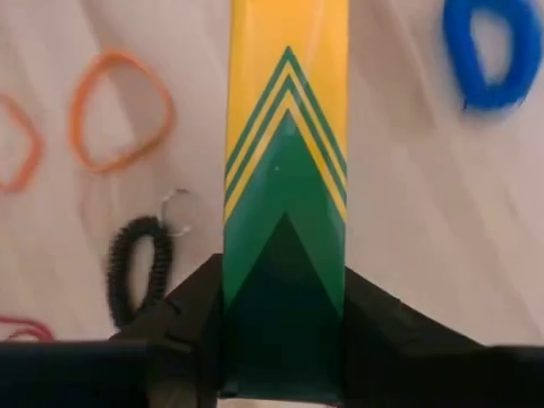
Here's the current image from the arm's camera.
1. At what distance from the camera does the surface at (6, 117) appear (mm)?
197 mm
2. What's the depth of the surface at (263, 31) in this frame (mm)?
82 mm
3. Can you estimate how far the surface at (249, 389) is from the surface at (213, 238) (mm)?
110 mm
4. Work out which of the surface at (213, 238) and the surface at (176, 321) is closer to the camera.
The surface at (176, 321)
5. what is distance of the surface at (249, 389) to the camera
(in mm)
80 mm
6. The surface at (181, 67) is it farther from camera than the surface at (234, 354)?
Yes
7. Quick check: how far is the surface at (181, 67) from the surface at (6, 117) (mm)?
107 mm
